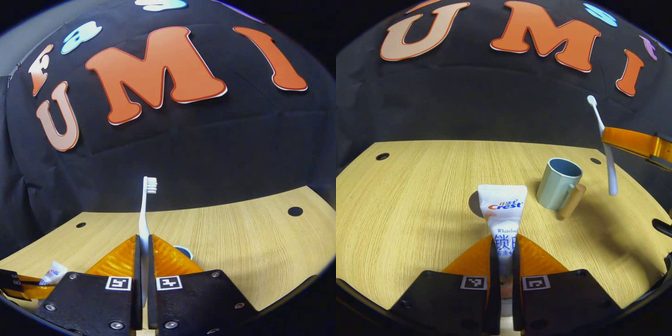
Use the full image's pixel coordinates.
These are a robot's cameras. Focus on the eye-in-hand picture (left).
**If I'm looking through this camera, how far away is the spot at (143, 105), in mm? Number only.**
409

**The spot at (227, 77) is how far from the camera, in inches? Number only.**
12.2

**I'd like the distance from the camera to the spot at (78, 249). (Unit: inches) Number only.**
15.3

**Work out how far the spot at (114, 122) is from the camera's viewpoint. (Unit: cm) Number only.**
45.6

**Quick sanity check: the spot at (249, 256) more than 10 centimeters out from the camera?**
Yes

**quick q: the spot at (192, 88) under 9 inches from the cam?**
No

